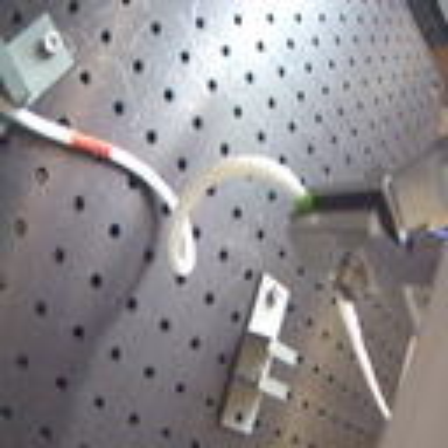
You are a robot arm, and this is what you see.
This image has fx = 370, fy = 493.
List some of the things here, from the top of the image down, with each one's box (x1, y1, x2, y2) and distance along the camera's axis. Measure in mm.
1. metal bracket: [0, 14, 74, 105]; 176 mm
2. metal bracket: [220, 273, 298, 434]; 247 mm

